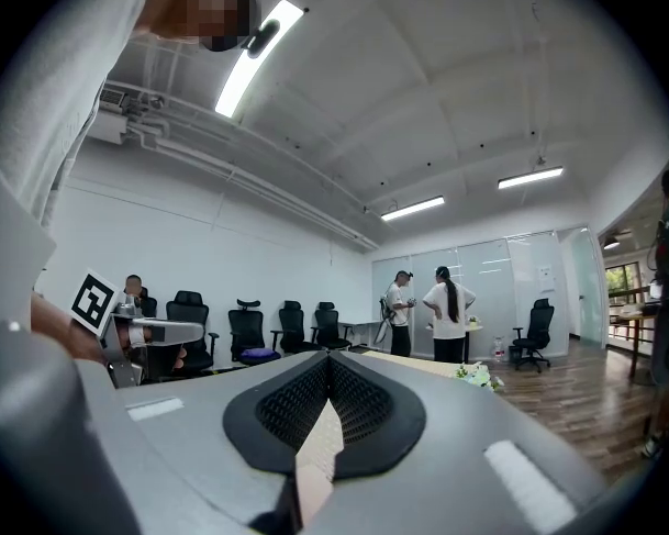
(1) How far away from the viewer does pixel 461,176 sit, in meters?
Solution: 2.499 m.
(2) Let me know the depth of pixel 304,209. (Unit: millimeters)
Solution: 2687 mm.
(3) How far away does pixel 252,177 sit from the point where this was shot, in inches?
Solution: 75.2 in.
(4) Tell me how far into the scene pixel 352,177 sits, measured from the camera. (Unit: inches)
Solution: 124.4 in.
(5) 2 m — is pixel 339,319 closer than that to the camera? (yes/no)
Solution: No.
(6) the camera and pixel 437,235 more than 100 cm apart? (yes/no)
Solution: Yes.
